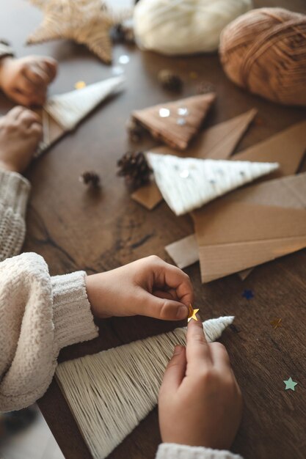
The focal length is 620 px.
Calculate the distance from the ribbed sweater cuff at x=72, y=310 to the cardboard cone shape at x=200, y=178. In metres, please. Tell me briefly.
Around 0.220 m.
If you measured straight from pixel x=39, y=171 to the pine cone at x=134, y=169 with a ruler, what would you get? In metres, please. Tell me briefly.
Looks like 0.126 m.
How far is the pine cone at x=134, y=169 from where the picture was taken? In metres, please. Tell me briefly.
Depth: 0.733 m.
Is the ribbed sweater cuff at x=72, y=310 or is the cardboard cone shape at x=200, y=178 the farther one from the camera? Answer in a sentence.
It would be the cardboard cone shape.
